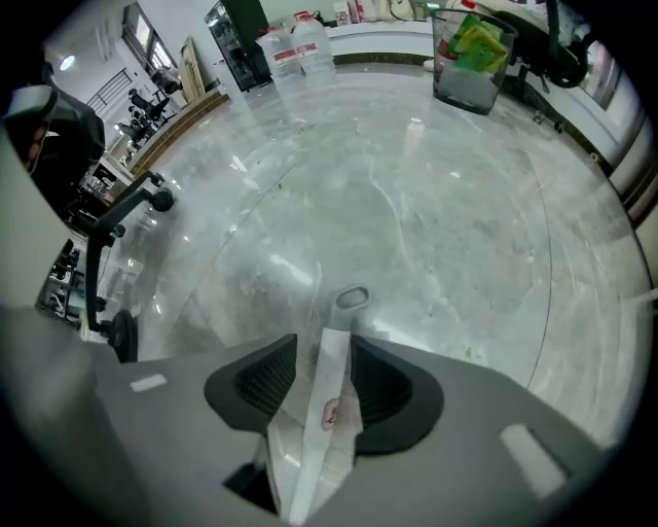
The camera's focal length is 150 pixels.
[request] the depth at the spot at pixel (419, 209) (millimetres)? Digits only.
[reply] 158
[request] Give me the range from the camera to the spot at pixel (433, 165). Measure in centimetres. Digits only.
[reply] 18.0
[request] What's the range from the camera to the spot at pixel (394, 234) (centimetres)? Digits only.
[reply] 16.1
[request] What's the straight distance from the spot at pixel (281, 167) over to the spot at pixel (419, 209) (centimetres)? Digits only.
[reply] 22.7
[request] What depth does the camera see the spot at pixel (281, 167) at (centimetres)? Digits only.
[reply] 24.0
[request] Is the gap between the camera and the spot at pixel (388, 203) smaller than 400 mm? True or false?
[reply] True
